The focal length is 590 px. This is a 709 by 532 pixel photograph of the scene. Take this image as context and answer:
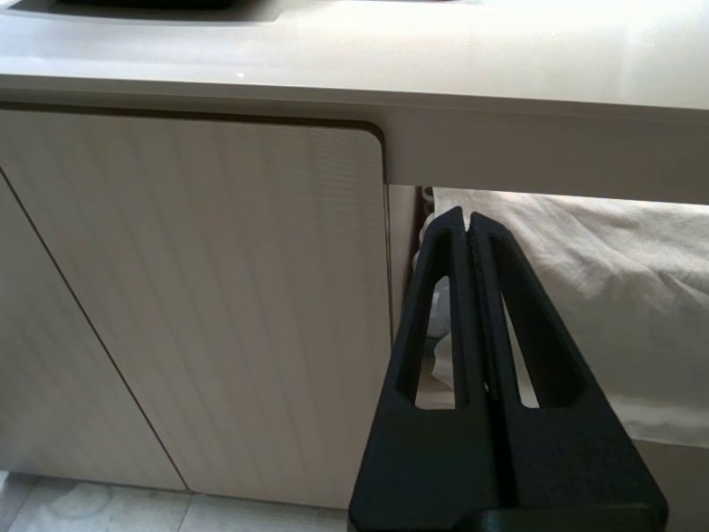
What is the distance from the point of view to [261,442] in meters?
1.00

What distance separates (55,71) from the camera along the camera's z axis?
0.56m

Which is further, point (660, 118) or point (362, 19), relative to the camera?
point (362, 19)

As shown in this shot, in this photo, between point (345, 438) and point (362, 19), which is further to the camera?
point (345, 438)

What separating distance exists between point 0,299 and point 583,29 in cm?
78.9

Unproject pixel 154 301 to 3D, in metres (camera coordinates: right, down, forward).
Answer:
(-0.247, 0.044, 0.768)

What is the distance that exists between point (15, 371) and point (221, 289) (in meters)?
0.45

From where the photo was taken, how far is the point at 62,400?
1004mm

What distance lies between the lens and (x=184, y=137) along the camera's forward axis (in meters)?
0.57

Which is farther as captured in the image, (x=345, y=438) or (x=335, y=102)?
(x=345, y=438)

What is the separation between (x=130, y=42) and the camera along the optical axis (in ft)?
2.00

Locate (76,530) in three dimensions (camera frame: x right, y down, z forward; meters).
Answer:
(-0.537, 0.515, 1.217)

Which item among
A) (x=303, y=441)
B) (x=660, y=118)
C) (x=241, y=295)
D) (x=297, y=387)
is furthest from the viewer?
(x=303, y=441)

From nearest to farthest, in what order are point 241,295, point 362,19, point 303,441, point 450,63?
point 450,63, point 362,19, point 241,295, point 303,441

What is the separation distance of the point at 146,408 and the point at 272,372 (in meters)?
0.27

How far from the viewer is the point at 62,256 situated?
733 millimetres

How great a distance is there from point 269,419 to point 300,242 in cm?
39.9

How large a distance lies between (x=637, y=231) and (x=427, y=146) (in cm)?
42.6

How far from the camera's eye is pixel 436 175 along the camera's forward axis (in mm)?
570

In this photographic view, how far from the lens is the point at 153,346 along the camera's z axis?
0.85 m

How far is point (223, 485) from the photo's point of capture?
3.800 feet

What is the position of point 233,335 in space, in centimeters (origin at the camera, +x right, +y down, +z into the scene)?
(-15.5, 9.0, 79.5)

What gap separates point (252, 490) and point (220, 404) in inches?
11.99
